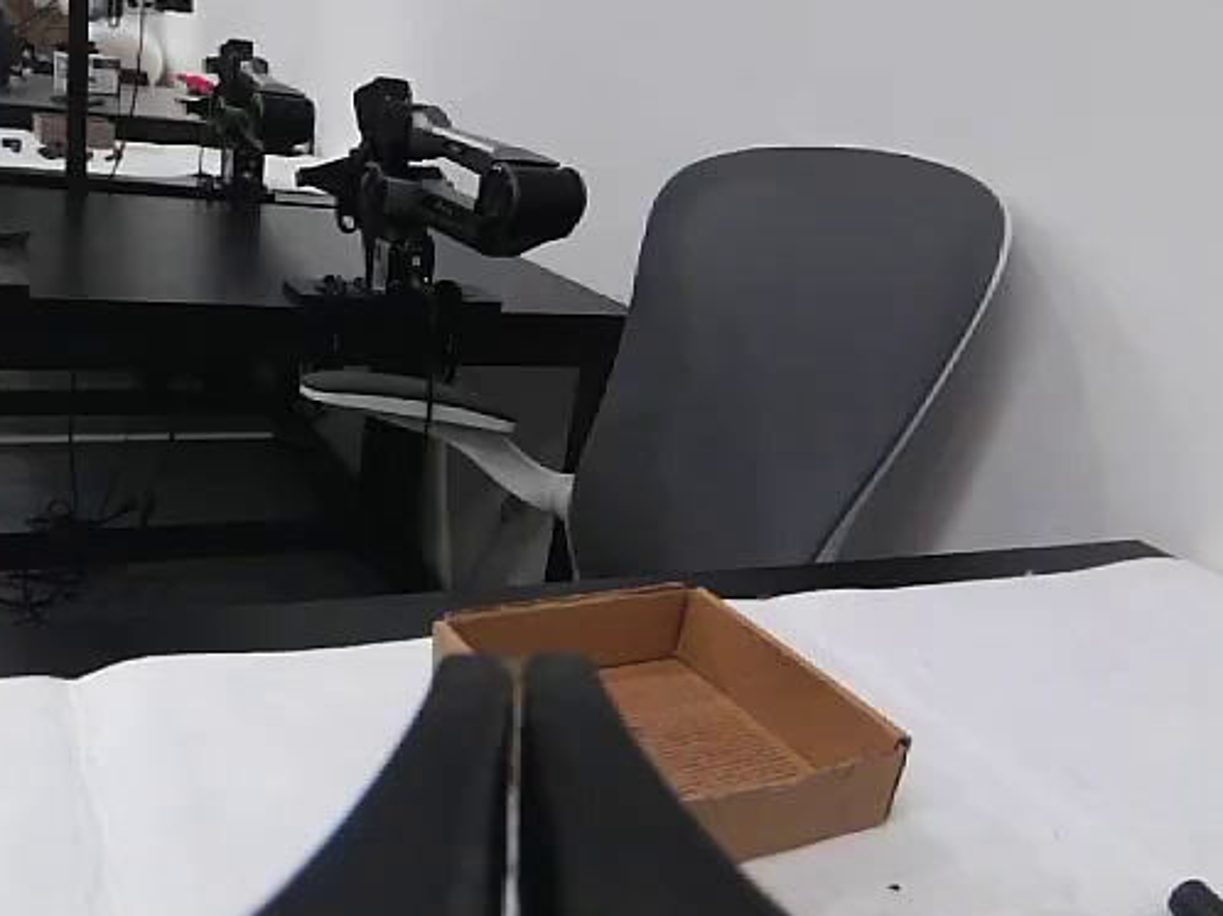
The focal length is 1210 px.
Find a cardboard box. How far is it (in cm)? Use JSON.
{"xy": [772, 752], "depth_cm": 55.9}
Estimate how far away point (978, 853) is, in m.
0.504
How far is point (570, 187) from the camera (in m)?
1.191
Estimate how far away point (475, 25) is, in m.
2.019
